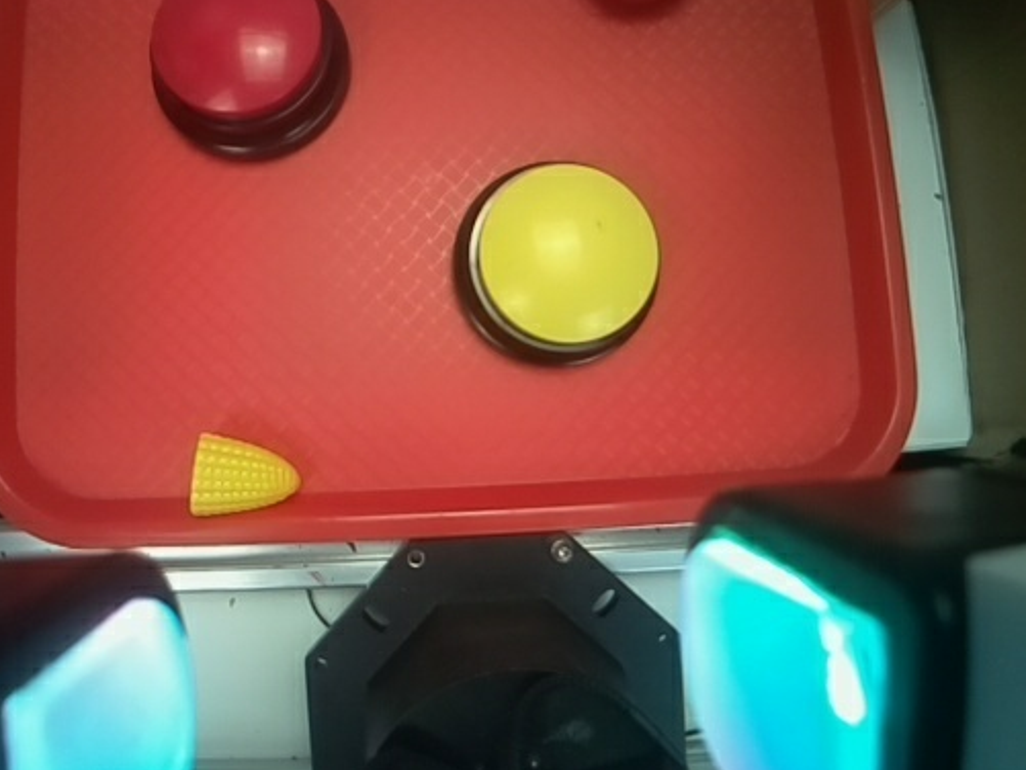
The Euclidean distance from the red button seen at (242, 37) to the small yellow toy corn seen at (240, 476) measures 17.8 centimeters.
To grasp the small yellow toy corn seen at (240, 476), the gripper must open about 2.9 centimeters.
